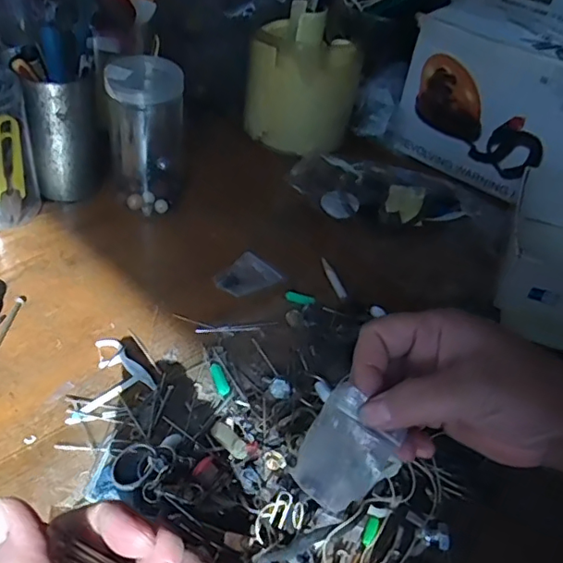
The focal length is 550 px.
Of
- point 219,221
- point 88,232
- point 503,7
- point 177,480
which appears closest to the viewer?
point 177,480

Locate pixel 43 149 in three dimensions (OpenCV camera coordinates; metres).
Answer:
(-0.206, -0.115, 0.467)

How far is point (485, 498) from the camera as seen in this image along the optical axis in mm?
326

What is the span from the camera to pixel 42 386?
0.355m

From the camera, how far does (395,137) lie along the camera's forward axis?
2.102 ft

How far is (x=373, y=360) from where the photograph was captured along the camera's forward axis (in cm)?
27.3

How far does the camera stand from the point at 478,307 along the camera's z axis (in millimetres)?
475

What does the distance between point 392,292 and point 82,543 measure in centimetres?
33.1

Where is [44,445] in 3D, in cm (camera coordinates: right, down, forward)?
(-14.5, 10.0, 32.3)

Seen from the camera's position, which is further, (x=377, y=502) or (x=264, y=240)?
(x=264, y=240)

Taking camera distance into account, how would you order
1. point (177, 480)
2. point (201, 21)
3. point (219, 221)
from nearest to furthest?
1. point (177, 480)
2. point (219, 221)
3. point (201, 21)

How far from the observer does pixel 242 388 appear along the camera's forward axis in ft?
1.225

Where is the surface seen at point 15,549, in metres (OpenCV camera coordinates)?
(-0.075, 0.076, 0.148)

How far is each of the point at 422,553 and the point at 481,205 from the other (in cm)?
36.3

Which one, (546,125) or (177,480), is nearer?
(177,480)

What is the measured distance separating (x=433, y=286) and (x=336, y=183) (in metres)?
0.150

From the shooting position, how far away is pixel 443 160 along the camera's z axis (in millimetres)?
623

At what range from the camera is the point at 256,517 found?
292 mm

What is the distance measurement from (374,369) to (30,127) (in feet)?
1.170

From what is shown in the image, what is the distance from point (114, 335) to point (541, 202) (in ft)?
1.405

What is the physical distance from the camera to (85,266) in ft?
1.455

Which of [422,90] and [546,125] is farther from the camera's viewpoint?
[422,90]

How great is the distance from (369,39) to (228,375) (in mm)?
447
